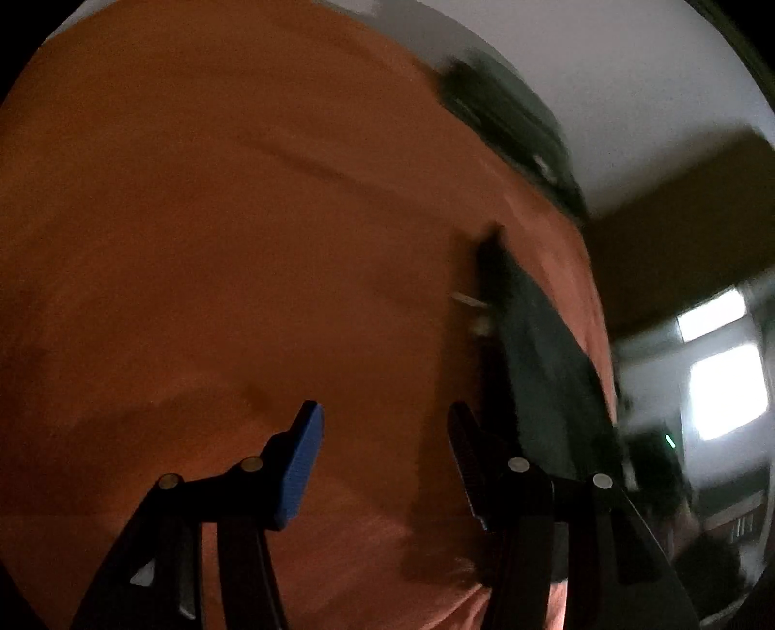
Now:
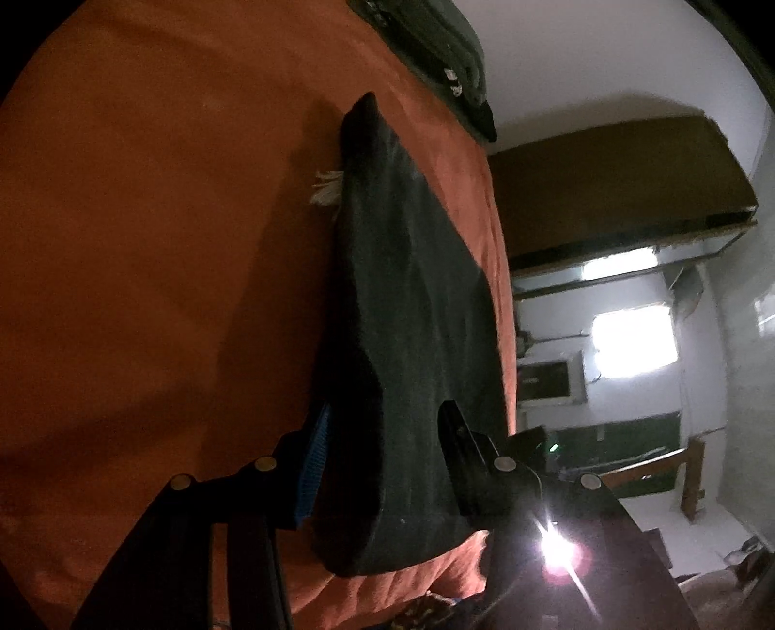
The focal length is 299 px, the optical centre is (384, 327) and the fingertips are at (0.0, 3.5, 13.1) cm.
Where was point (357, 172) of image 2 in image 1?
[498, 304]
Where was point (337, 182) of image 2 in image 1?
[487, 314]
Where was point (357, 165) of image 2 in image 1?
[497, 297]
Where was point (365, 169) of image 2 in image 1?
[503, 299]
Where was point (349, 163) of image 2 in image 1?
[492, 297]
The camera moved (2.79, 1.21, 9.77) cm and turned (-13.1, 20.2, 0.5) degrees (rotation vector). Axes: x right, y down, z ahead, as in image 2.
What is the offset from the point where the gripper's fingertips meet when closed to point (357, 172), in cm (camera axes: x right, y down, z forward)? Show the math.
Same point in image 1: (498, 304)
Lens distortion: too large to triangulate
Depth by eye ≈ 20.8 cm
Right of the camera ≈ -2.1 cm
Down from the camera ≈ -12.0 cm
From the fingertips = (right, down, depth) − fingertips = (-2.1, -12.0, 20.8) − (0.0, 3.5, 13.1) = (-2.1, -15.5, 7.7) cm
Between the fingers? no
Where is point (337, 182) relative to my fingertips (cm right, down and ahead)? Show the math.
Same point in image 1: (487, 314)
Lens distortion: too large to triangulate
Depth by eye ≈ 20.5 cm
Right of the camera ≈ -3.5 cm
Down from the camera ≈ -10.9 cm
From the fingertips = (right, down, depth) − fingertips = (-3.5, -10.9, 20.5) − (0.0, 3.5, 13.1) = (-3.5, -14.4, 7.4) cm
Between the fingers? no
